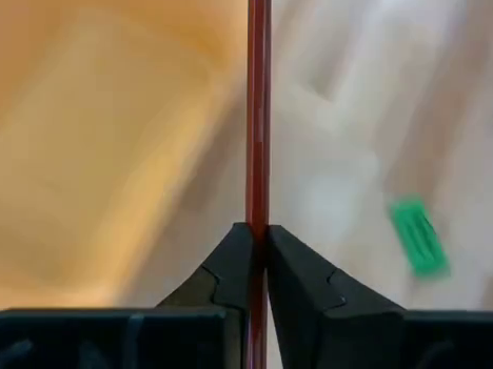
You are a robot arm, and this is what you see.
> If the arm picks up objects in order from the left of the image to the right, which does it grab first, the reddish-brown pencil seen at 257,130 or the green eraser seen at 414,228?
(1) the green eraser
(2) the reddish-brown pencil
(2)
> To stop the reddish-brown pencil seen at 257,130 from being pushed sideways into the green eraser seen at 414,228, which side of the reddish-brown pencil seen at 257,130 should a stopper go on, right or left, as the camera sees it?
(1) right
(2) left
(1)
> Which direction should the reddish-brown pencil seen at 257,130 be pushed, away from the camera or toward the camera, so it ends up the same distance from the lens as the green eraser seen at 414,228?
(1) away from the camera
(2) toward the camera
(1)
